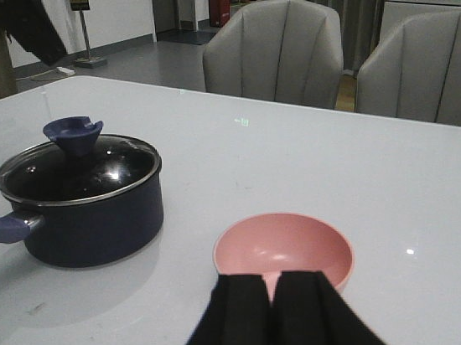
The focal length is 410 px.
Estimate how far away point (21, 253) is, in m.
0.48
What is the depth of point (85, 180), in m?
0.44
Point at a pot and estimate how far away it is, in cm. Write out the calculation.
Pixel: (82, 190)
Opposite edges: (79, 116), (79, 266)
Apparent size = 266 - 116 = 150 px
Physical size: about 16.7 cm
Depth = focal length * physical size / apparent size = 410 * 16.7 / 150 = 45.6 cm
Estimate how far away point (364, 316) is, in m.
0.40
